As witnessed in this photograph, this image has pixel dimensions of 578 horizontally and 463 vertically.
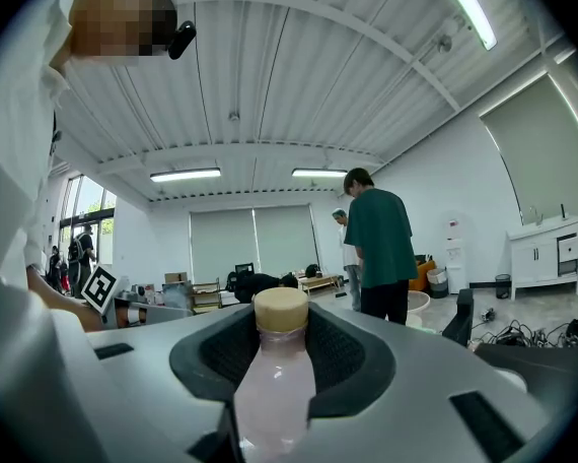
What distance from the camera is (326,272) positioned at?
4.498 m

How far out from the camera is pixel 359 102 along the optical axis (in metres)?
1.609

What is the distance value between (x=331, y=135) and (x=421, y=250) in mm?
2850

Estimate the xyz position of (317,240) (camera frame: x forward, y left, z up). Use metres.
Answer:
(4.593, -0.879, -0.264)

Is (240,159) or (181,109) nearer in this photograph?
(181,109)

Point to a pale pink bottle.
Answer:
(274, 388)

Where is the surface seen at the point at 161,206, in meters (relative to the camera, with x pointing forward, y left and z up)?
(3.465, 3.561, 0.685)

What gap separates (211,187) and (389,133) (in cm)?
403.9

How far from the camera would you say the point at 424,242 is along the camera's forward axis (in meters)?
2.512

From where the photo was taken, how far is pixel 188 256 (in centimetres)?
355.8

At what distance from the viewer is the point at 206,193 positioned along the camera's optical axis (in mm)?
3675

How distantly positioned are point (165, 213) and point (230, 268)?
7.873ft

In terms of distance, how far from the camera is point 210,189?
352.1cm

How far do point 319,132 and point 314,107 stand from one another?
53.3cm

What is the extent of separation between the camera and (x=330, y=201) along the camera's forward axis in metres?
4.903

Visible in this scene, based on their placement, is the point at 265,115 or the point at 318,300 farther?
the point at 318,300

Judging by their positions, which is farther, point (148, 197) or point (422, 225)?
point (148, 197)

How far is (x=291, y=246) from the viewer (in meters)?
4.481
